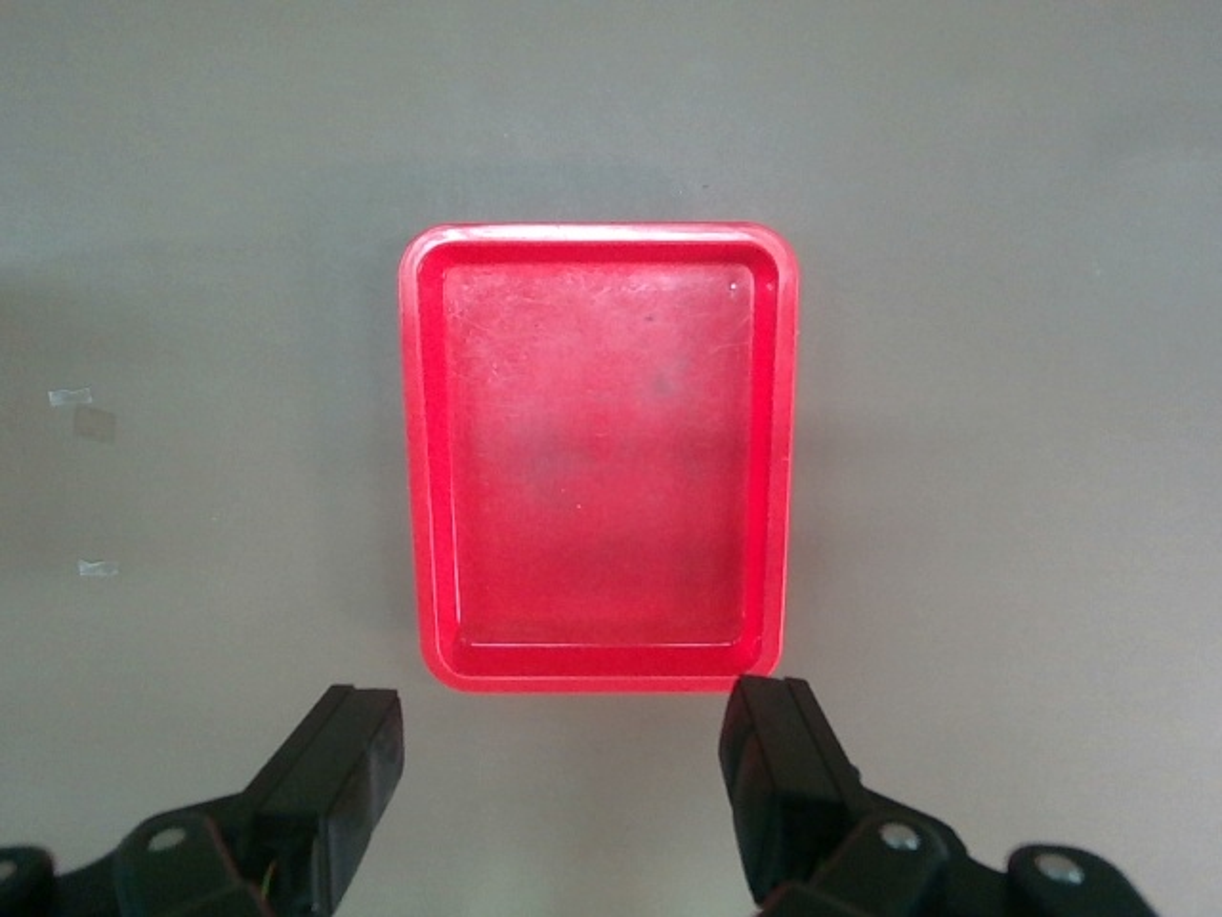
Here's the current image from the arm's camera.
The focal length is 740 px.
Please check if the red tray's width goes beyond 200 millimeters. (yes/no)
Yes.
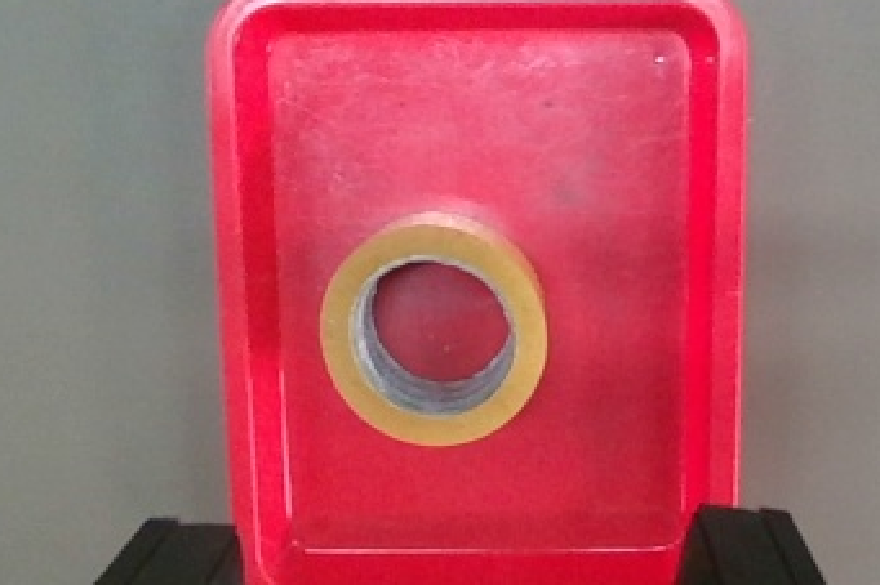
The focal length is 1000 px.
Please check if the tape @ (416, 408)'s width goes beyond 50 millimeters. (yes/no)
Yes.
